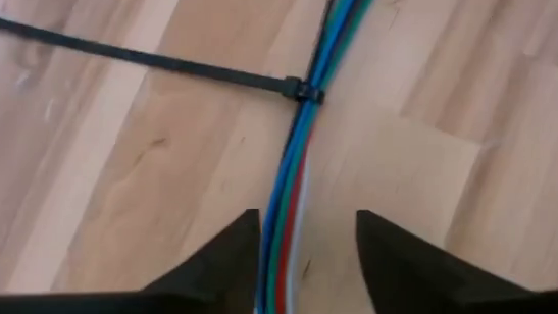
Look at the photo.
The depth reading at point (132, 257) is 0.126 metres.
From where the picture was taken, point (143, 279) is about 0.124 metres away.
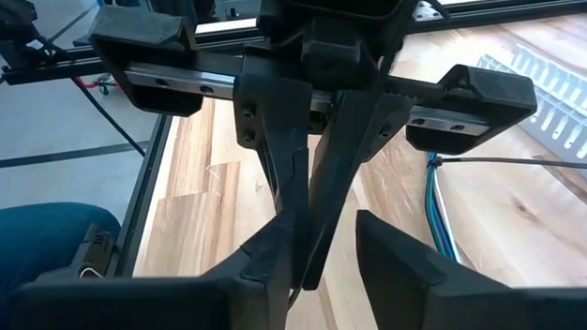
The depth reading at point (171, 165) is 0.316 metres.
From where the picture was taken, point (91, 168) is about 1.504 metres away.
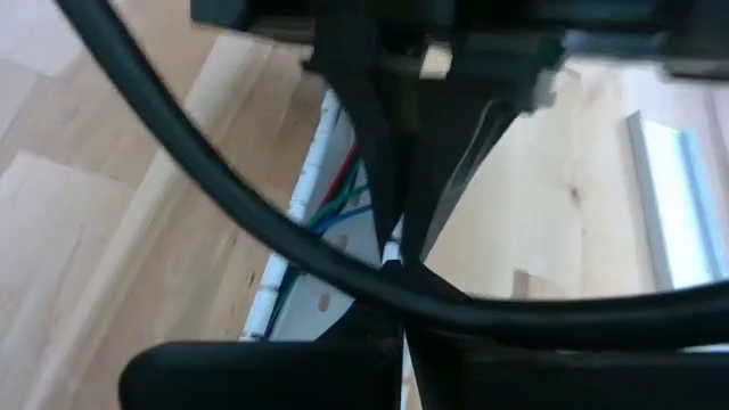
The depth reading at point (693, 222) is 0.244 metres.
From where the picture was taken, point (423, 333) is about 0.079 metres away.
